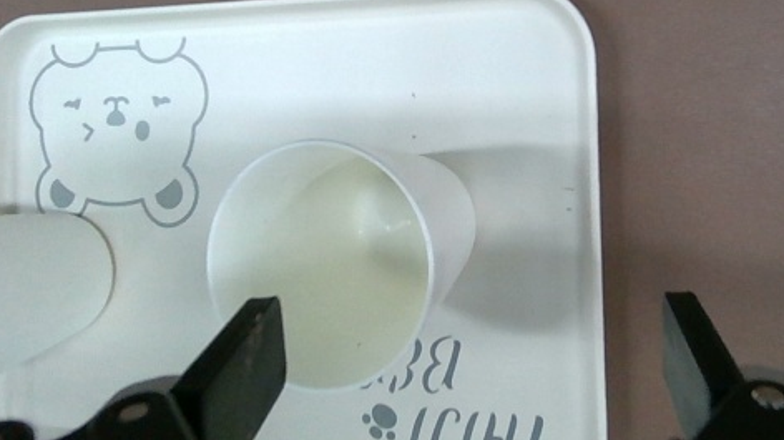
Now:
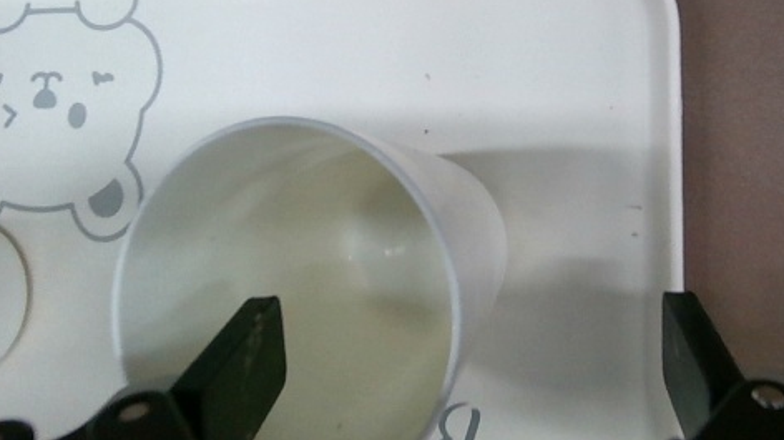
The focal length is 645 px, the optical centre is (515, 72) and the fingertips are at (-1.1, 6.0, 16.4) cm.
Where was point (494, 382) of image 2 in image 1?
[468, 320]
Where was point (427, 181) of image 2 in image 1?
[413, 176]
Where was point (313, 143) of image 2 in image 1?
[331, 152]
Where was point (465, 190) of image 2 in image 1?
[443, 182]
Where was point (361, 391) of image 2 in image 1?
[373, 324]
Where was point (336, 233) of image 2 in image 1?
[349, 215]
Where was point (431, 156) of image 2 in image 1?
[417, 157]
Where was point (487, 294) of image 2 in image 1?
[459, 258]
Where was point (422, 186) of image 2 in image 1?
[409, 181]
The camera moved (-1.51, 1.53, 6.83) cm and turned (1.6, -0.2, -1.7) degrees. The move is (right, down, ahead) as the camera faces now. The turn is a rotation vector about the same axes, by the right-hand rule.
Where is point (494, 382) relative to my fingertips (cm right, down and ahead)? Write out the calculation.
In image 1: (468, 320)
Lens distortion: small
Without the rotation = (468, 320) rotated by (-1.6, 0.2, 1.7) degrees = (462, 339)
Parallax in y = 339 - 382 = -43 px
Pixels from centre = 339 - 72 = 267 px
Depth = (focal length * move down - pixels from centre * move ahead) / parallax = (645 * 1.53 - 267 * 6.83) / (-43) = (986.85 - 1823.61) / (-43) = -836.76 / (-43) = 19.5 cm
Right of the camera = (x - centre x) * depth / focal length = (494 - 515) * 19.5 / 645 = -0.6 cm
Down from the camera = (y - centre y) * depth / focal length = (382 - 72) * 19.5 / 645 = 9.4 cm
From the fingertips = (right, down, depth) - fingertips = (-0.6, 9.4, 19.5) - (-1.1, 6.0, 16.4) = (0.5, 3.4, 3.1) cm
Between the fingers? no
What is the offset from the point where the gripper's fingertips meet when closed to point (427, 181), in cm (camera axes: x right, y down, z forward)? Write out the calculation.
In image 1: (413, 176)
Lens distortion: small
Without the rotation = (413, 176) rotated by (-1.6, 0.2, 1.7) degrees = (411, 191)
Parallax in x = 411 - 427 = -16 px
Pixels from centre = 411 - 515 = -104 px
Depth = (focal length * move right - pixels from centre * move ahead) / parallax = (645 * (-1.51) - (-104) * 6.83) / (-16) = (-973.95 - (-710.32)) / (-16) = -263.63 / (-16) = 16.5 cm
Right of the camera = (x - centre x) * depth / focal length = (427 - 515) * 16.5 / 645 = -2.3 cm
Down from the camera = (y - centre y) * depth / focal length = (181 - 72) * 16.5 / 645 = 2.8 cm
From the fingertips = (right, down, depth) - fingertips = (-2.3, 2.8, 16.5) - (-1.1, 6.0, 16.4) = (-1.2, -3.2, 0.1) cm
Between the fingers? no
